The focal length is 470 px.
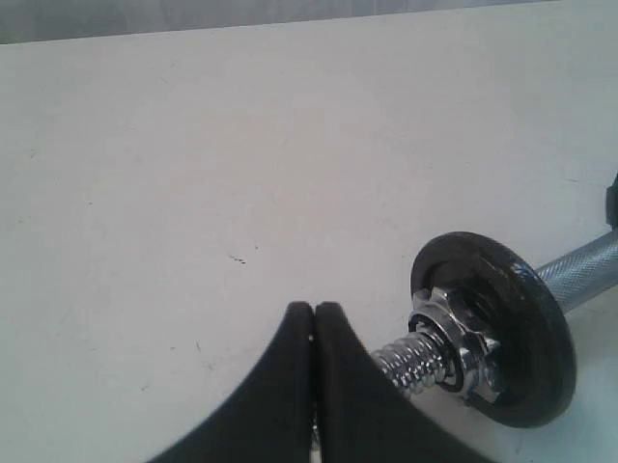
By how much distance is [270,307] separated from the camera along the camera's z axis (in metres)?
0.29

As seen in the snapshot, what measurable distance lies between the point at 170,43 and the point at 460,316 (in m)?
0.58

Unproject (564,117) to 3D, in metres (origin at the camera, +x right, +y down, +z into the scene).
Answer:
(0.239, -0.087, 0.447)

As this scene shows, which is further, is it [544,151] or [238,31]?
[238,31]

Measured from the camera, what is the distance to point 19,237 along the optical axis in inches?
14.14

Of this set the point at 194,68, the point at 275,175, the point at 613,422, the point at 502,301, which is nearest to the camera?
the point at 502,301

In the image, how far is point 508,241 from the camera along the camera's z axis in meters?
0.33

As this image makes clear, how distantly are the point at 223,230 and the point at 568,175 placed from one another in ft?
0.91

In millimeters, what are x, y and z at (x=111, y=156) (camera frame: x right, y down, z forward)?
(-180, -49, 441)

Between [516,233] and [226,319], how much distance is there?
0.675 feet

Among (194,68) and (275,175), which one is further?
(194,68)

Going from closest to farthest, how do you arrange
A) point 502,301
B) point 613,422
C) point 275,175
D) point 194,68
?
point 502,301
point 613,422
point 275,175
point 194,68

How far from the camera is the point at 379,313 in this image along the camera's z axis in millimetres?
286

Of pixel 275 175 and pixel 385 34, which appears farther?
pixel 385 34

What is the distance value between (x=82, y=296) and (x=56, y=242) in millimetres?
66

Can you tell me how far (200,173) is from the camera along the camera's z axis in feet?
1.35

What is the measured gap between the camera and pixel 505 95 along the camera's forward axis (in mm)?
483

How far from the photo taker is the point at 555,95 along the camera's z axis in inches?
18.83

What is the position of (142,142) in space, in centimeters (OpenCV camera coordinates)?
(-15.8, -6.5, 45.7)

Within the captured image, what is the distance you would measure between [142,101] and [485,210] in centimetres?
37.4

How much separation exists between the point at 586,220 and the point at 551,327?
218 mm

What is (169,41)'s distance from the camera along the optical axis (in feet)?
2.13

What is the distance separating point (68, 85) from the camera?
56.3cm
